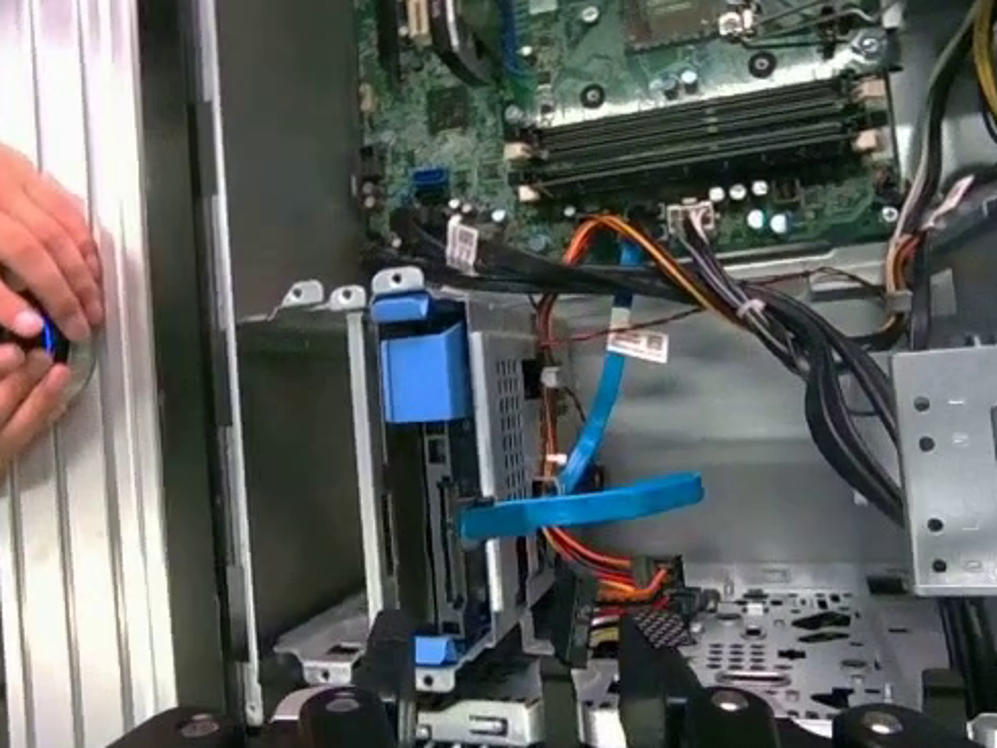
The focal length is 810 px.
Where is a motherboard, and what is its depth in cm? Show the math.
Pixel: (628, 27)
Edge pixels: (359, 44), (891, 44)
Apparent size = 891 - 359 = 532 px
Real size ≈ 25.0 cm
Distance from the camera = focal length * real size / apparent size = 810 * 25.0 / 532 = 38.1 cm
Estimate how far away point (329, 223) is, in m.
0.36
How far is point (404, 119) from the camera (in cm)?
41.1
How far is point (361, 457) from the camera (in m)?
0.26
